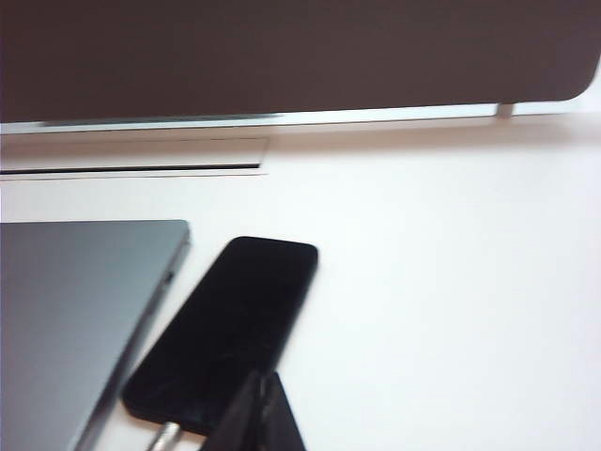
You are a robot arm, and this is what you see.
Find which of the point at (60, 434) and the point at (173, 134) lies farther from the camera. Reply in plain English.

Of the point at (60, 434) and the point at (173, 134), the more remote from the camera is the point at (173, 134).

Determine whether the point at (206, 174) is located at a distance greater than 10 inches from the camera.

yes

dist the point at (206, 174) to the point at (547, 133) in inches? Reply in plain English.

The distance separating the point at (206, 174) and the point at (547, 133) is roughly 16.7 inches.

From the camera, how far is the point at (124, 365) in inches? Reply in plain English.

The distance from the camera to the point at (124, 365) is 10.1 inches.

Let me check the distance from the point at (124, 365) to the point at (568, 171). (in inches) Reply in plain English.

The actual distance between the point at (124, 365) and the point at (568, 171) is close to 17.9 inches.

Distance between the point at (173, 134) and the point at (296, 111) please
(in inches) Reply in plain English.

As the crow flies, the point at (173, 134) to the point at (296, 111) is 7.0 inches.

From the camera, how far is the point at (296, 111) in inches? Reply in plain English.

Measured from the camera, the point at (296, 111) is 23.6 inches away.

